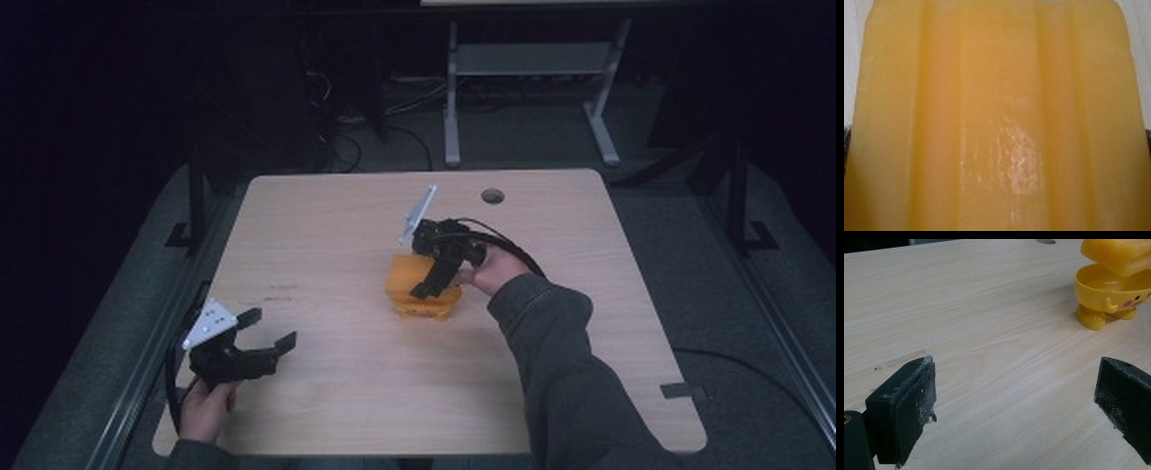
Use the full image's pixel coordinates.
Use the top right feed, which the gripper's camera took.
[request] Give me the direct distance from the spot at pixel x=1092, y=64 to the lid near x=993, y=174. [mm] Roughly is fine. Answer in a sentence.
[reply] The actual distance between the spot at pixel x=1092, y=64 and the lid near x=993, y=174 is close to 35 mm.
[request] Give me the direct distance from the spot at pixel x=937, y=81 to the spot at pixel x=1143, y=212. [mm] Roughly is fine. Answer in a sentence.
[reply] The actual distance between the spot at pixel x=937, y=81 and the spot at pixel x=1143, y=212 is close to 51 mm.
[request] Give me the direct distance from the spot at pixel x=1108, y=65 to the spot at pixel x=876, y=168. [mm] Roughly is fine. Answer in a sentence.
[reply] The actual distance between the spot at pixel x=1108, y=65 and the spot at pixel x=876, y=168 is close to 57 mm.
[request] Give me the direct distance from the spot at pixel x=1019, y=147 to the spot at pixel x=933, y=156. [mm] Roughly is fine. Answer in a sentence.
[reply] The actual distance between the spot at pixel x=1019, y=147 and the spot at pixel x=933, y=156 is close to 18 mm.
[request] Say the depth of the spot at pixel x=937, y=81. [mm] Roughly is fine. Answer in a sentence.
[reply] The estimated depth of the spot at pixel x=937, y=81 from the camera is 84 mm.
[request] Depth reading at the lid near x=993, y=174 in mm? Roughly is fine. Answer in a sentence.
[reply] The camera is separated from the lid near x=993, y=174 by 78 mm.
